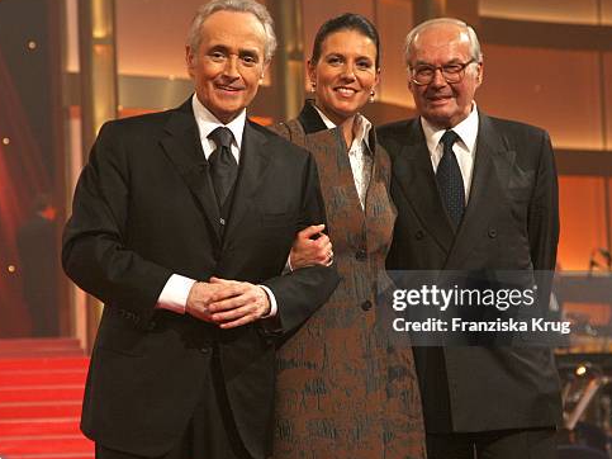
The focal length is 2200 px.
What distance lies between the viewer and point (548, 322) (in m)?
4.90

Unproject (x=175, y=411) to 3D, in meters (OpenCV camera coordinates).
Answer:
(-0.23, 0.31, 3.80)

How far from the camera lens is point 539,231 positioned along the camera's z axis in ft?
14.9

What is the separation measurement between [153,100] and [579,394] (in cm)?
261

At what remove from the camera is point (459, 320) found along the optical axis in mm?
4622

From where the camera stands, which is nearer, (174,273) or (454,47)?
(174,273)

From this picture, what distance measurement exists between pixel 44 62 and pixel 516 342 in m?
5.72

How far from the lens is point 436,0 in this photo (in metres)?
10.6

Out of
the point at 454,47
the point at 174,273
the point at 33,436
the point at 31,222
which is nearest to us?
the point at 174,273

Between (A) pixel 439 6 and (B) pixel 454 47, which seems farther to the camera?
(A) pixel 439 6

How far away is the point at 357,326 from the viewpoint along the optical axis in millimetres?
4305

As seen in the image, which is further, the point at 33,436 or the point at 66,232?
the point at 33,436

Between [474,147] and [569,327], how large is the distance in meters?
3.99

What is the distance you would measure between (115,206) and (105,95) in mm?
5911

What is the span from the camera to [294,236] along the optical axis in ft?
13.3

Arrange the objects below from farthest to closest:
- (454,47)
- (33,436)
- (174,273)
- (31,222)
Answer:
(31,222), (33,436), (454,47), (174,273)

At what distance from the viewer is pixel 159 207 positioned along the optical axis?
3.83m

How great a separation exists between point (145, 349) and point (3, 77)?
5.85 metres

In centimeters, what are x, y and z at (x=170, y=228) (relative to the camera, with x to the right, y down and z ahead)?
(-24, 0, 383)

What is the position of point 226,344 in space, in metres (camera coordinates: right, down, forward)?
(-0.14, 0.20, 3.88)

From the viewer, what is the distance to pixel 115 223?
3.80 meters

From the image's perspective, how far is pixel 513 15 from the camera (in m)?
11.1

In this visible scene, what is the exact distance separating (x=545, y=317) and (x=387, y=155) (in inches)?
24.4
